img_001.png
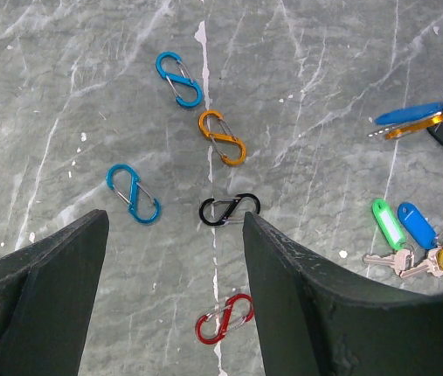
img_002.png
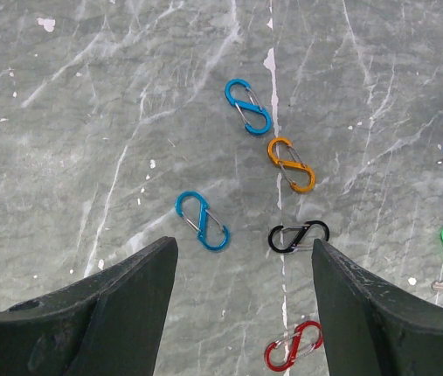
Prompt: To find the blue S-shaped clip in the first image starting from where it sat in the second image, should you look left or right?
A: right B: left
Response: B: left

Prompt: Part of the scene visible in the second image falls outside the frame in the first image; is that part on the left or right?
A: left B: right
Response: A: left

